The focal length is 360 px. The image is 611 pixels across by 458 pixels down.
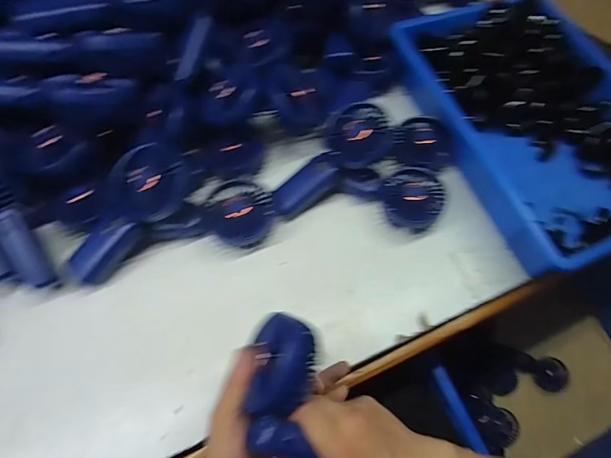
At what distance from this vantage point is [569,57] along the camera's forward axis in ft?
1.721

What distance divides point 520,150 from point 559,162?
0.062 metres

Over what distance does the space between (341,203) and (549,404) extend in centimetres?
93.9

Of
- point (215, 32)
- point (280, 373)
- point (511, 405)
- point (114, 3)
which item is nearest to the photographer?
point (280, 373)

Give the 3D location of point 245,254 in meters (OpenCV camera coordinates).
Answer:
(-0.073, 0.034, 0.478)

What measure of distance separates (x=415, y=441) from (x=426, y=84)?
49.2 cm

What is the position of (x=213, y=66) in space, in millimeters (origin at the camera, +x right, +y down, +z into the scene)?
(-118, -217, 530)

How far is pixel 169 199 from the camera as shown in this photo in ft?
1.422

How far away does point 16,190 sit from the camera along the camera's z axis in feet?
1.521

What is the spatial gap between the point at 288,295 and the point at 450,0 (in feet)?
2.246

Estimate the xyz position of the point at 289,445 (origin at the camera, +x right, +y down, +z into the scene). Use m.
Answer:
(-0.011, 0.172, 0.279)

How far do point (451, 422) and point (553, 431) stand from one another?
2.069 feet

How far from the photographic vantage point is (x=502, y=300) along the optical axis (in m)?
0.443

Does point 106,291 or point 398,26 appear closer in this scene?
point 106,291

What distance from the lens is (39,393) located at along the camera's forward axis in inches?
16.74

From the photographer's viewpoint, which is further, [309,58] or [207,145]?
[309,58]

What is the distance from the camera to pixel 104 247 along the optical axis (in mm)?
447

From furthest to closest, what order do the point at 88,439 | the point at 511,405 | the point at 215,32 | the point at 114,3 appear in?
the point at 511,405 → the point at 215,32 → the point at 114,3 → the point at 88,439

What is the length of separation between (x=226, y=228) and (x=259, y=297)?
0.096 metres

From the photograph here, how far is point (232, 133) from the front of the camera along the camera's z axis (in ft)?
1.646

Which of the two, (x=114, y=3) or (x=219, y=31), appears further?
(x=219, y=31)

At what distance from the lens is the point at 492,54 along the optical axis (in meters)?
0.560

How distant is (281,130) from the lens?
51.2 cm
